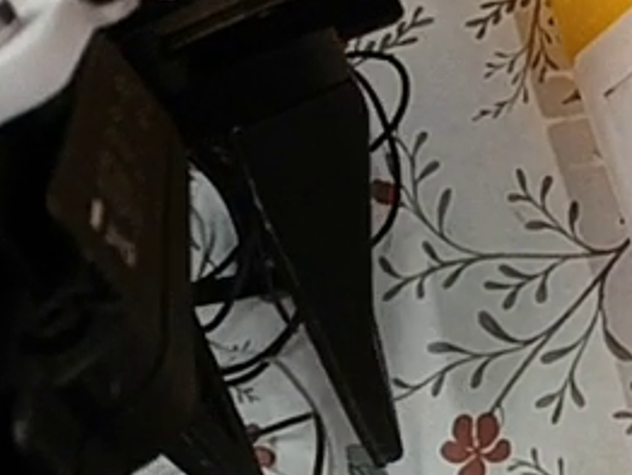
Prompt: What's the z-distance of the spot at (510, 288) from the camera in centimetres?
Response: approximately 21.9 cm

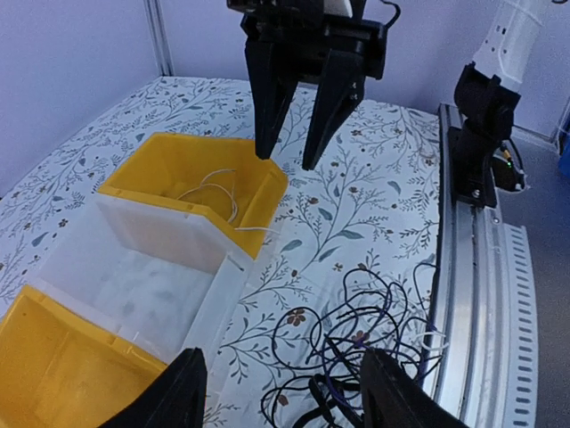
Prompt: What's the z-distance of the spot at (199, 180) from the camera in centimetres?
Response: approximately 38.7 cm

